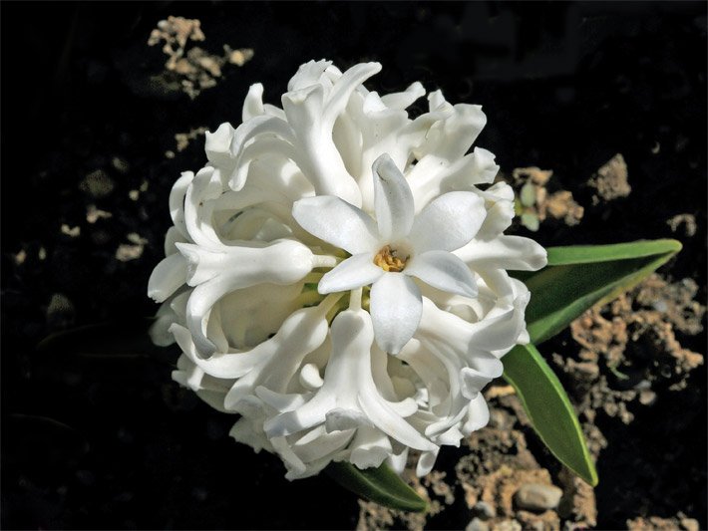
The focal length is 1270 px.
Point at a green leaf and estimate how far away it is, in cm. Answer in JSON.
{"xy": [587, 280], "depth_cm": 31.3}
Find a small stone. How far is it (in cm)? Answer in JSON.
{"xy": [537, 496], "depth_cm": 35.6}
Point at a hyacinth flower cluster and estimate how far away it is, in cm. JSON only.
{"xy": [343, 273], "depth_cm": 25.3}
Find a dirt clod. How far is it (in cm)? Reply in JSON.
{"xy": [611, 180], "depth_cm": 36.1}
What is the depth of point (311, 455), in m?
0.28
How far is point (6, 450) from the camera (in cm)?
35.2
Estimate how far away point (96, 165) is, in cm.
36.4
